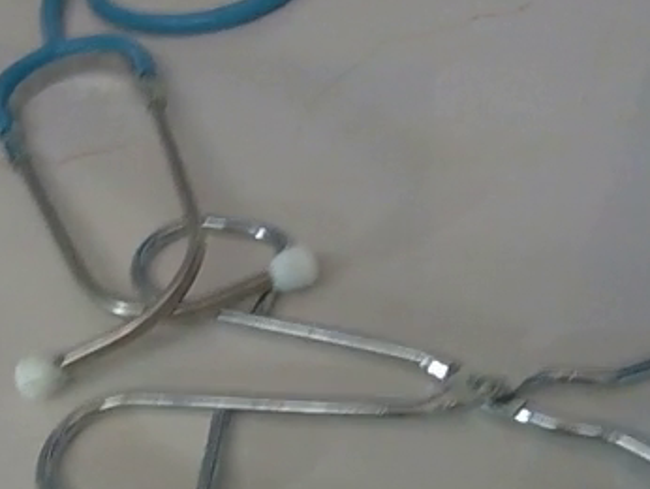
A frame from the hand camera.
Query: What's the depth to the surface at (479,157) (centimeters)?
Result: 24.2 centimeters
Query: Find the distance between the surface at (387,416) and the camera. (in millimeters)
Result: 176 millimeters
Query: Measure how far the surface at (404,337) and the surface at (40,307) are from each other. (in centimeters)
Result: 10.6 centimeters
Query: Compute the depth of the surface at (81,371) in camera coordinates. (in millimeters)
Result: 190 millimeters
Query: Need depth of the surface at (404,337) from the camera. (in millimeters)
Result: 193 millimeters
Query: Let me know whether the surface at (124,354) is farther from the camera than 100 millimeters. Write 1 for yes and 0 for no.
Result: 1
